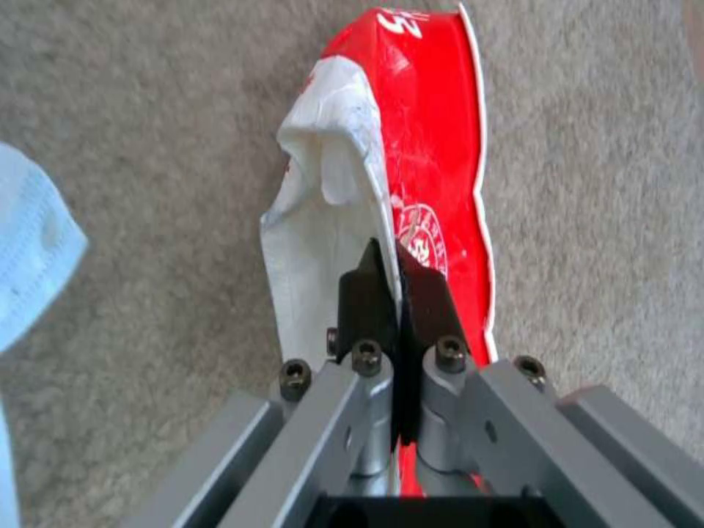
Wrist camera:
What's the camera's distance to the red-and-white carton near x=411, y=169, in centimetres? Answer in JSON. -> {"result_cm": 15.6}
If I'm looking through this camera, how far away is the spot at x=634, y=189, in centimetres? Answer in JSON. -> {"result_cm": 21.9}
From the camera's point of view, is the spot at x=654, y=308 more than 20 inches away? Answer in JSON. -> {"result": false}
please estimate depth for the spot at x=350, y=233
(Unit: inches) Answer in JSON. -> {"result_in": 5.1}
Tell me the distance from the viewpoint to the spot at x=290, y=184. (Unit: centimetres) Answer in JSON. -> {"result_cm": 12.9}
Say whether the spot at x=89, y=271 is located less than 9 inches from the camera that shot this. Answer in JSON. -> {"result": true}
